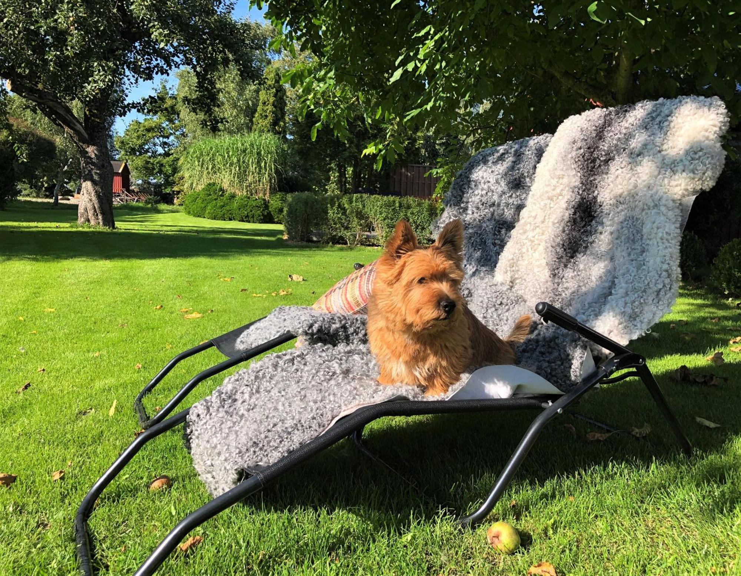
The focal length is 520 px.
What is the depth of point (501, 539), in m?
2.303
